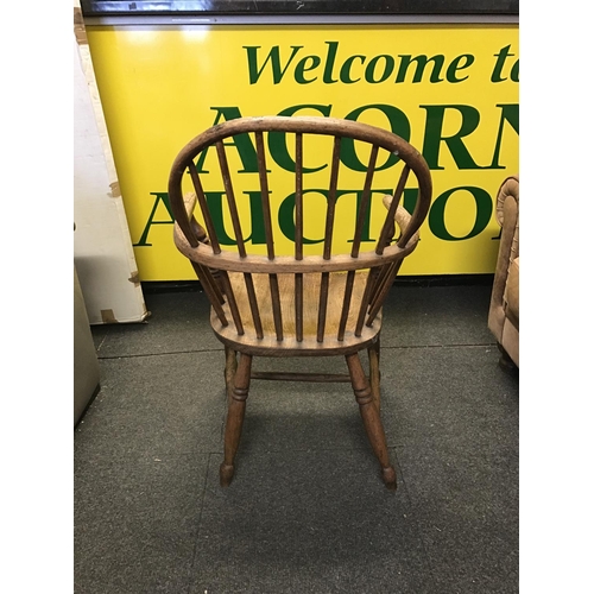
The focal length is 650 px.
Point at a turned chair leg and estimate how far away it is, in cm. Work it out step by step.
Location: (371, 418)
Opposite edges: (352, 354), (393, 490)
Size in pixels = √((393 − 352)² + (490 − 354)²) = 142 px
Physical size ≈ 36.8 cm
Depth = focal length × physical size / size in pixels = 650 × 36.8 / 142 = 168.5 cm
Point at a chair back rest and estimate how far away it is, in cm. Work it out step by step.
Location: (302, 259)
Opposite edges: (174, 216), (425, 214)
Size in pixels = √((425 − 174)² + (216 − 214)²) = 251 px
Physical size ≈ 55.0 cm
Depth = focal length × physical size / size in pixels = 650 × 55.0 / 251 = 142.4 cm
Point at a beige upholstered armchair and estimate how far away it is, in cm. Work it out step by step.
Location: (507, 276)
Opposite edges: (505, 364), (512, 176)
Size in pixels = √((512 − 505)² + (364 − 176)²) = 188 px
Physical size ≈ 59.1 cm
Depth = focal length × physical size / size in pixels = 650 × 59.1 / 188 = 204.3 cm
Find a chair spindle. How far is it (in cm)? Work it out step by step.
Location: (265, 194)
Opposite edges: (258, 132), (271, 259)
Size in pixels = √((271 − 258)² + (259 − 132)²) = 128 px
Physical size ≈ 26.3 cm
Depth = focal length × physical size / size in pixels = 650 × 26.3 / 128 = 133.6 cm
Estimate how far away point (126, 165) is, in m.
2.389
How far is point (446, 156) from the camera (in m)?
2.416
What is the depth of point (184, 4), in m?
2.101
